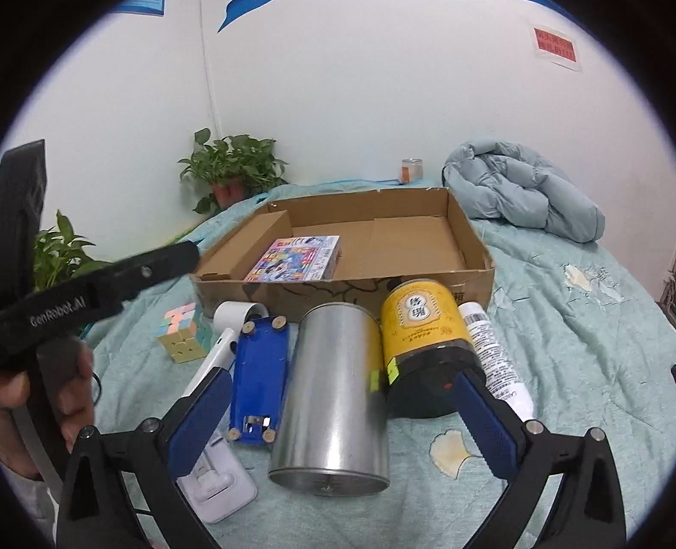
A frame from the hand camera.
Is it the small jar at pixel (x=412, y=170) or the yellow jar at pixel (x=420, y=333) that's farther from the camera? the small jar
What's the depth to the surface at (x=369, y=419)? ~15.6 cm
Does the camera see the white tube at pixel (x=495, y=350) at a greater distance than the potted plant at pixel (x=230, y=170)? no
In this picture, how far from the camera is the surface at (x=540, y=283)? ~32.6 cm
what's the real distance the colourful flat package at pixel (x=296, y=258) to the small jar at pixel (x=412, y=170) ~73.2 cm
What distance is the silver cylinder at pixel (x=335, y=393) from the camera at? ~16.5 cm
